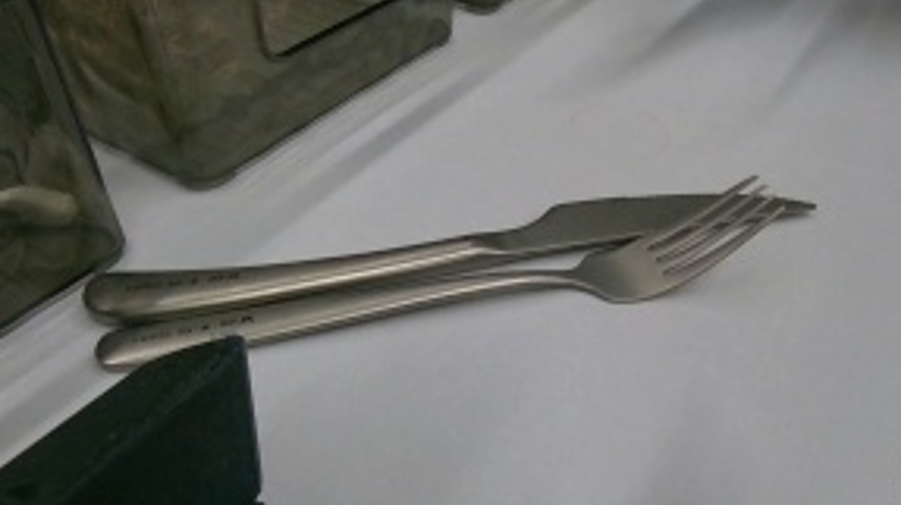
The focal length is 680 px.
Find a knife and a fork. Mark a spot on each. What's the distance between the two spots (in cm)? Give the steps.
Knife: pixel (155, 293), depth ≈ 18.2 cm
Fork: pixel (632, 274), depth ≈ 20.8 cm
Difference in the image plane ≈ 13.3 cm
Depth difference = 20.8 − 18.2 = 2.6 cm
Distance = √(difference in the image plane² + depth difference²) = √(13.3² + 2.6²) = 13.6 cm
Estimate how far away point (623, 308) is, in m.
0.201
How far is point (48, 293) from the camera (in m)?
0.179
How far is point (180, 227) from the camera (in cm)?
20.6
